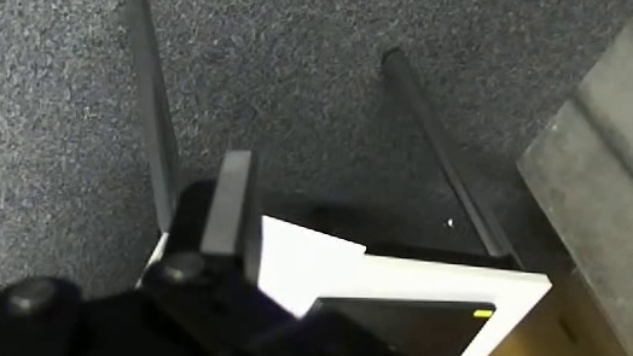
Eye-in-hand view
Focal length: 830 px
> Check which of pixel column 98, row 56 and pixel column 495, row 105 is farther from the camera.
pixel column 495, row 105
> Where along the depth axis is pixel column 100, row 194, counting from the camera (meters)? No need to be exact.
2.1 meters
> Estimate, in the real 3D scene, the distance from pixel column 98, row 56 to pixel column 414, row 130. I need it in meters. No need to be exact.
0.9 meters
